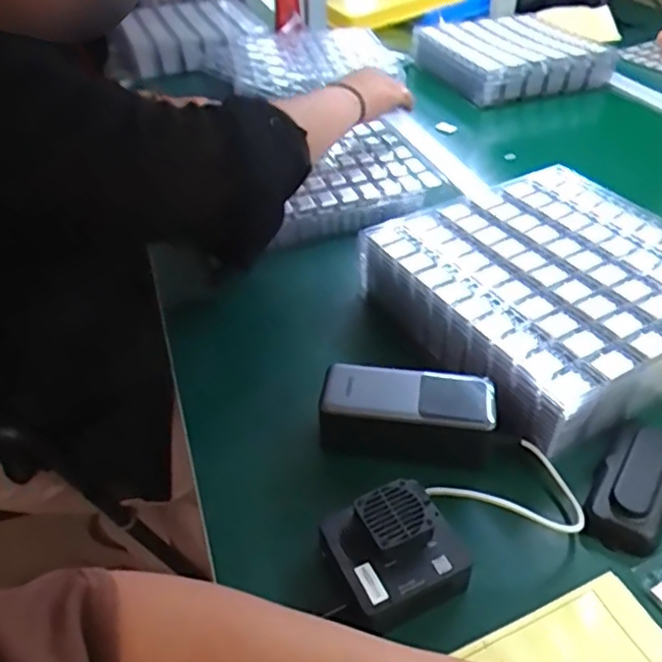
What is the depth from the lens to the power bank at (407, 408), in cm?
48.7
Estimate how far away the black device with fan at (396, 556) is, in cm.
39.7
